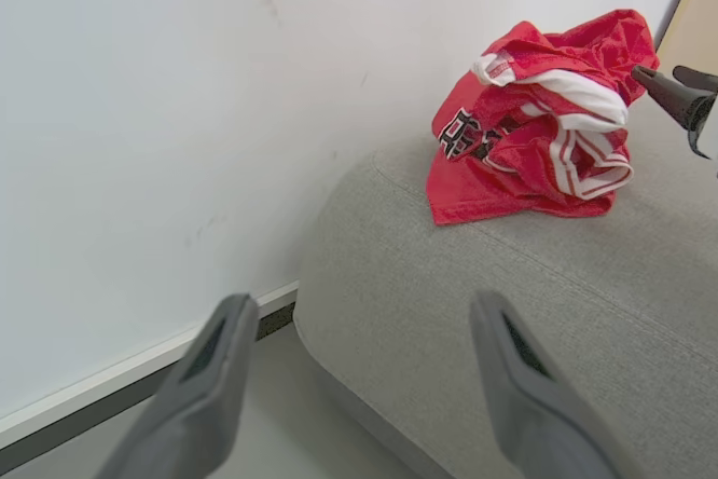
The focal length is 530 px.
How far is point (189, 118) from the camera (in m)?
0.481
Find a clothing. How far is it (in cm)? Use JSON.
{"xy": [540, 136], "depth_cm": 39.7}
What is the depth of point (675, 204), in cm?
45.0
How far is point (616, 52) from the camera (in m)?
0.446
